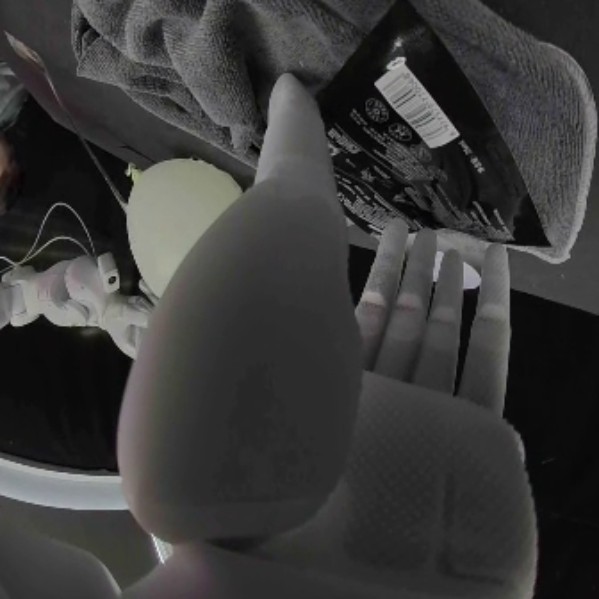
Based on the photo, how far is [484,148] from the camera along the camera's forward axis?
67mm

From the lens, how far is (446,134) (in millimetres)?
71

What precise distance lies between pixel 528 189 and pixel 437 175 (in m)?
0.043

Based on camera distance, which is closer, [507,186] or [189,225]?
[507,186]

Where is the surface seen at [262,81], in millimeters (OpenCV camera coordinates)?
(-18, -76, 88)

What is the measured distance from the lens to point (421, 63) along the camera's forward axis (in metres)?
0.052

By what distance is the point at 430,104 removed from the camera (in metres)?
0.063

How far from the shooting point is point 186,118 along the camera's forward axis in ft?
0.442

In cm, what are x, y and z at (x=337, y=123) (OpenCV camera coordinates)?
(1.7, -6.3, 9.6)

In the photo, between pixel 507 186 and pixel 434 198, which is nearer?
pixel 507 186

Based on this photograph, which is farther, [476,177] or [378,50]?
[476,177]

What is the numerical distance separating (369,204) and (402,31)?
113mm

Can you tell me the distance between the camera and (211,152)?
0.245 metres

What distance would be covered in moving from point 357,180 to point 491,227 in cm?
8.1

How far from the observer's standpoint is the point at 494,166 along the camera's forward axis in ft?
0.233

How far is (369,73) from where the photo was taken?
0.214ft

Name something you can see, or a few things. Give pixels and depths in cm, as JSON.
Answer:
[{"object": "black packet", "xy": [421, 154], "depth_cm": 8.7}]
